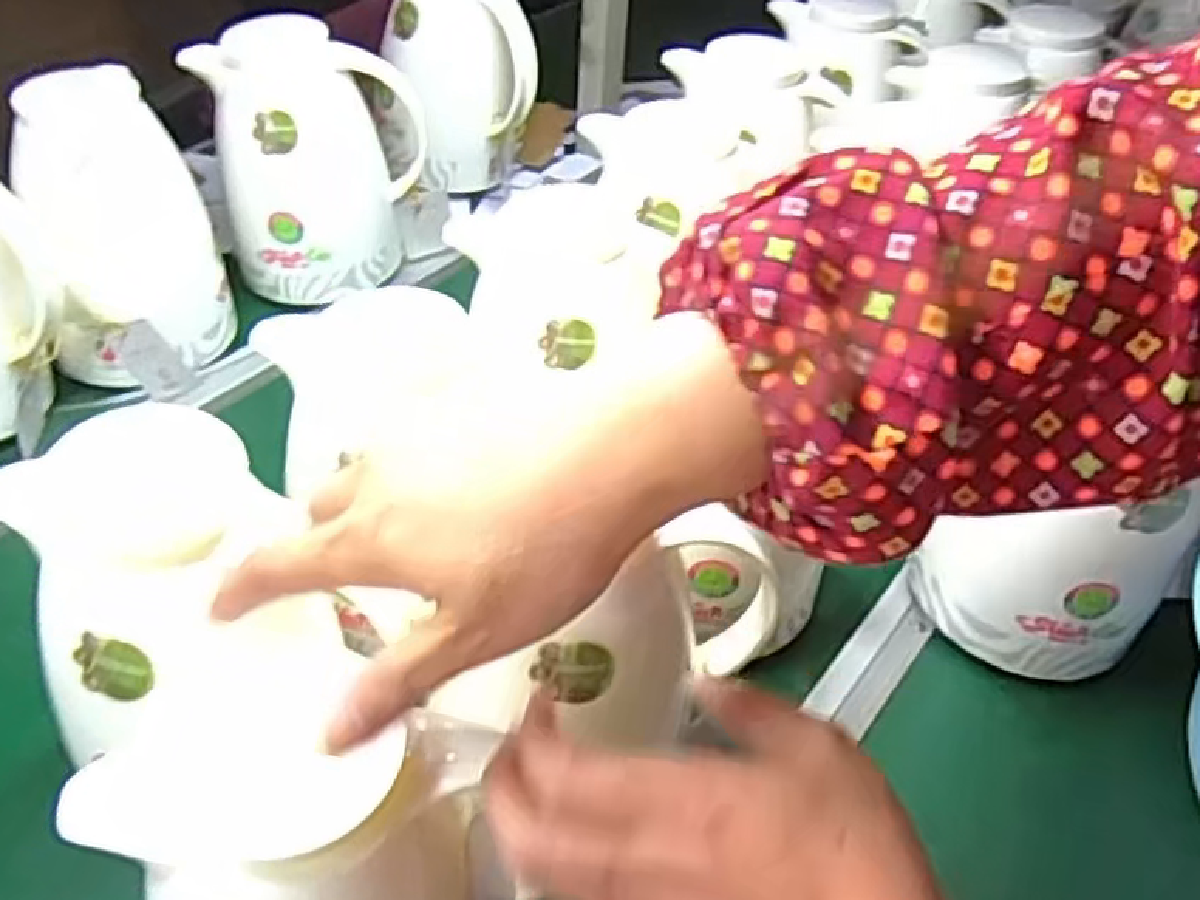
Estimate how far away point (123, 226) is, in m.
0.725
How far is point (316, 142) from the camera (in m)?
0.839
